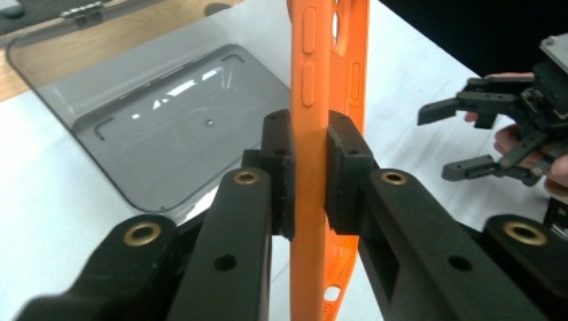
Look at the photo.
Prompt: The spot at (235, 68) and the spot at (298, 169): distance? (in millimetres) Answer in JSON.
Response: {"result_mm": 295}

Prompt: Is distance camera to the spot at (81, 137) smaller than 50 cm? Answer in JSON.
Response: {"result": true}

